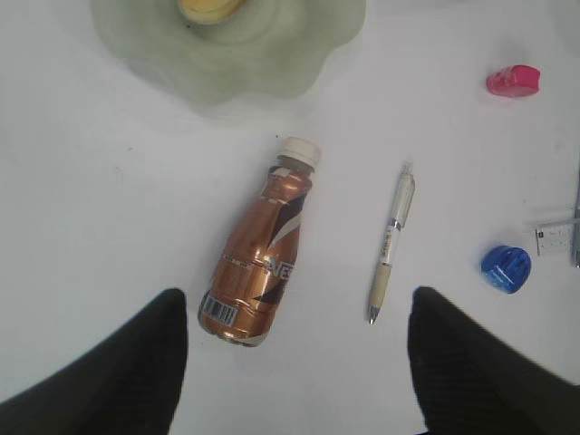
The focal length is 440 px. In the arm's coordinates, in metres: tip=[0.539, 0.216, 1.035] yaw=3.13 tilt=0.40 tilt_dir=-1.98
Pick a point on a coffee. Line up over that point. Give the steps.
Coffee: at (261, 263)
Going straight down, the gripper lands at: (247, 245)
Error right in the image ≈ 0.010 m
Error up in the image ≈ -0.013 m
Image right, in the arm's axes = (cos(yaw), sin(yaw)) = (cos(3.13), sin(3.13)) = (-1.000, 0.012)
Image up, in the arm's axes = (-sin(yaw), cos(yaw)) = (-0.012, -1.000)
Move = error right × image right + error up × image up = 0.010 × (-1.000, 0.012) + (-0.013) × (-0.012, -1.000) = (-0.010, 0.013) m
New position = tip + move = (0.539, 0.216) + (-0.010, 0.013) = (0.529, 0.229) m
Distance to move = √((-0.010)² + 0.013²) = 0.016 m
Lined up already (within 0.02 m)? 0.016 < 0.02, so yes
